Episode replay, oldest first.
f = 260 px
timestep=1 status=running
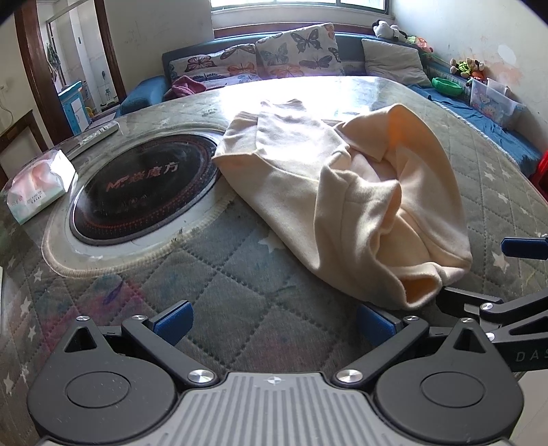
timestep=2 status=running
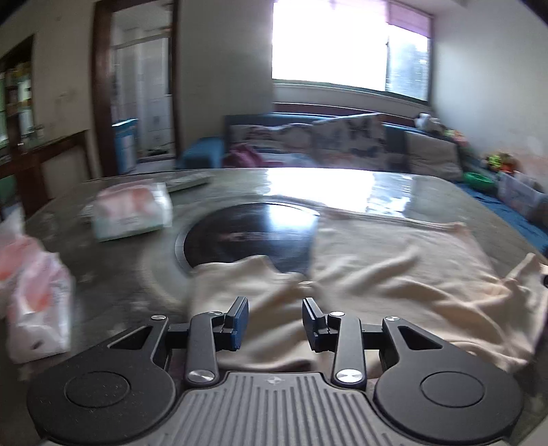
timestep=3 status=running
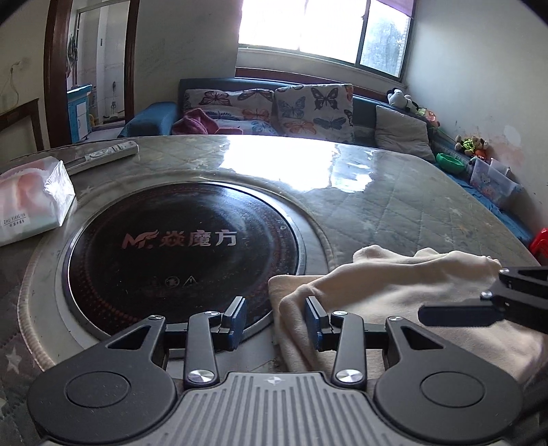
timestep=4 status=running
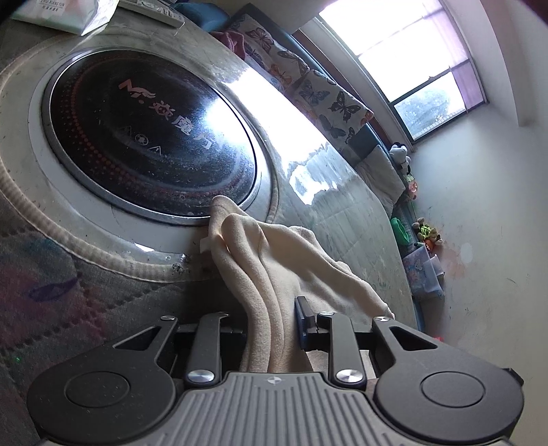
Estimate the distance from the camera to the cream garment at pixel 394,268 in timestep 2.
Seen from the camera, the cream garment at pixel 394,268 in timestep 2 lies at a depth of 29 centimeters.
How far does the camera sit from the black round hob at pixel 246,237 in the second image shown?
The z-distance from the camera to the black round hob at pixel 246,237 in the second image shown is 37 centimeters.
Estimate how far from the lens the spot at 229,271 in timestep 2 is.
The distance from the camera to the spot at 229,271 in timestep 2 is 27 centimeters.
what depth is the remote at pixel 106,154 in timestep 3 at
The depth of the remote at pixel 106,154 in timestep 3 is 34 centimeters.
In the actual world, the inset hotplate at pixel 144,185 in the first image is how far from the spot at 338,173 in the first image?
As the crow flies, the inset hotplate at pixel 144,185 in the first image to the spot at 338,173 in the first image is 25 centimeters.
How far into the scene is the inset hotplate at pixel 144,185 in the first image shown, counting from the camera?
Along the camera's viewing axis, the inset hotplate at pixel 144,185 in the first image shown is 29 centimeters out.
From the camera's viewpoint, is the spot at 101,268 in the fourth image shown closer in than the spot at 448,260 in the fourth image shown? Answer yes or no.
Yes.
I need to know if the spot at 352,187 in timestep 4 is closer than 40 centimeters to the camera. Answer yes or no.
No.
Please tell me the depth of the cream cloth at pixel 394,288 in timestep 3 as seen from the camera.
In camera coordinates, the cream cloth at pixel 394,288 in timestep 3 has a depth of 18 centimeters.
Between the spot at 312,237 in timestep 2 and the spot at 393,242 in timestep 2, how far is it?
The segment joining the spot at 393,242 in timestep 2 and the spot at 312,237 in timestep 2 has a length of 12 centimeters.
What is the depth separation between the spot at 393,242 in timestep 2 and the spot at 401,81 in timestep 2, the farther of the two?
The spot at 401,81 in timestep 2 sits deeper in the scene than the spot at 393,242 in timestep 2, by 203 centimeters.
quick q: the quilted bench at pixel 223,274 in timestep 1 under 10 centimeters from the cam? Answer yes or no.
No.
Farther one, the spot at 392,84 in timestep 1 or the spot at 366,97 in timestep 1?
Given the spot at 392,84 in timestep 1 and the spot at 366,97 in timestep 1, the farther one from the lens is the spot at 392,84 in timestep 1.
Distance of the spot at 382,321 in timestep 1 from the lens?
The camera sees the spot at 382,321 in timestep 1 at a depth of 11 centimeters.
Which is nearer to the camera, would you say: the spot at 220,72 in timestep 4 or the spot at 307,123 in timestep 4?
Of the two, the spot at 220,72 in timestep 4 and the spot at 307,123 in timestep 4, the one nearest the camera is the spot at 220,72 in timestep 4.
